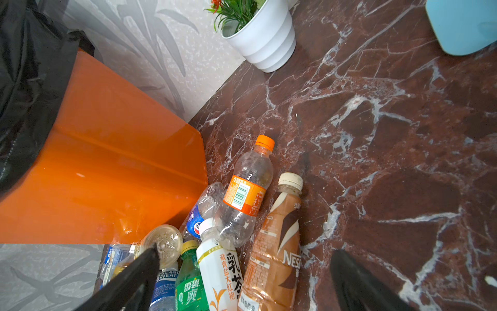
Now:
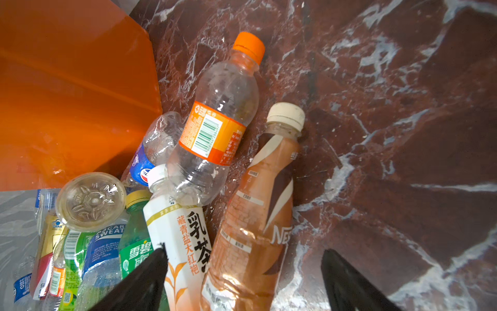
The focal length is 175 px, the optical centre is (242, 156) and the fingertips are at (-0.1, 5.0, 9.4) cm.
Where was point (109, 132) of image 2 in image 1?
[173, 198]
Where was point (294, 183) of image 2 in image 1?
[300, 225]
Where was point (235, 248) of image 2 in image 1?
[259, 266]
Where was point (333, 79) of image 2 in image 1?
[318, 156]
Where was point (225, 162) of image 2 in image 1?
[253, 213]
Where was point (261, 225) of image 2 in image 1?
[275, 249]
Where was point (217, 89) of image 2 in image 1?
[246, 167]
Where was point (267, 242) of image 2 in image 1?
[280, 262]
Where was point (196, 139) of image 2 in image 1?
[234, 197]
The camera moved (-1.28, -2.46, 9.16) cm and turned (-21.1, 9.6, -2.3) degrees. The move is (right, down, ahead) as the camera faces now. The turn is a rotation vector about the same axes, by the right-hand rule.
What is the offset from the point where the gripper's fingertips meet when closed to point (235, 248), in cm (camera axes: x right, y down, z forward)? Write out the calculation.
Same point in image 1: (259, 266)
Lens distortion: small
Corrected for the turn = (259, 266) rotated by (21.1, -9.6, 2.3) degrees = (226, 190)
Shift in y = 190 - 248 = -58 px
Pixels from centre = 190 - 156 = 34 px
Depth = (focal length · move down - pixels from centre · move ahead) / shift = (175 · (-2.46) - 34 · 9.16) / (-58) = (-430.5 - 311.44) / (-58) = -741.94 / (-58) = 12.8 cm
Right of the camera ≈ -0.5 cm
Down from the camera ≈ 6.3 cm
Offset = (right, down, depth) - fingertips = (-0.5, 6.3, 12.8) - (-0.1, 5.0, 9.4) = (-0.4, 1.3, 3.4) cm
Between the fingers? no
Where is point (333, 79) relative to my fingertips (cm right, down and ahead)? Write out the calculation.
Same point in image 1: (318, 156)
Lens distortion: small
Corrected for the turn = (318, 156) rotated by (21.1, -9.6, 2.3) degrees = (290, 93)
Shift in x = 290 - 333 = -43 px
Pixels from centre = 290 - 242 = 48 px
Depth = (focal length · move right - pixels from centre · move ahead) / shift = (175 · (-1.28) - 48 · 9.16) / (-43) = (-224 - 439.68) / (-43) = -663.68 / (-43) = 15.4 cm
Right of the camera ≈ 8.0 cm
Down from the camera ≈ -6.4 cm
Offset = (right, down, depth) - fingertips = (8.0, -6.4, 15.4) - (-0.1, 5.0, 9.4) = (8.1, -11.4, 6.0) cm
Between the fingers? no
